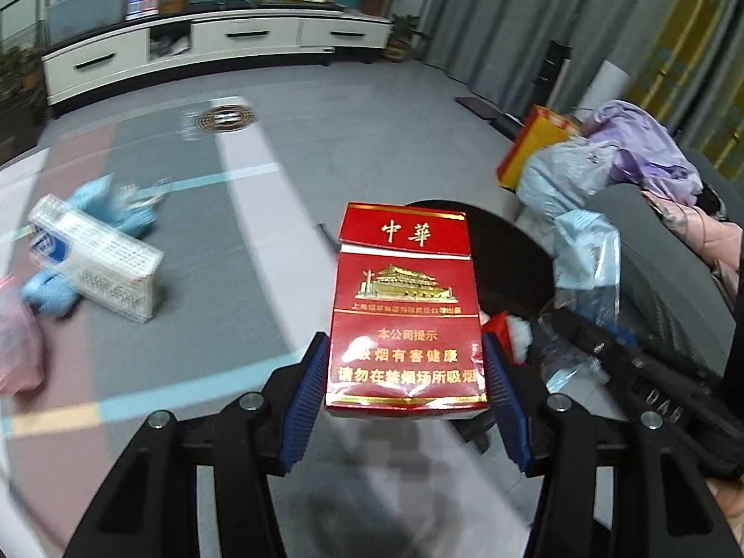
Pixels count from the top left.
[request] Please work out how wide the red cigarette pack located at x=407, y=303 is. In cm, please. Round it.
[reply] I'd estimate 5 cm.
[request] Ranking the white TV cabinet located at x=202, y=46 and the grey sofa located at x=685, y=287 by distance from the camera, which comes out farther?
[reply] The white TV cabinet is the farther one.
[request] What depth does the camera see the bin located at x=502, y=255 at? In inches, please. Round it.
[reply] The depth is 15 in.
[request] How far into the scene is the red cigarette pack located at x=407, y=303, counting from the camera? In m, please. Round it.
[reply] The depth is 0.12 m.
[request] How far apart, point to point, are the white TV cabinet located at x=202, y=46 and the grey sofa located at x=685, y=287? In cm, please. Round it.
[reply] 206 cm
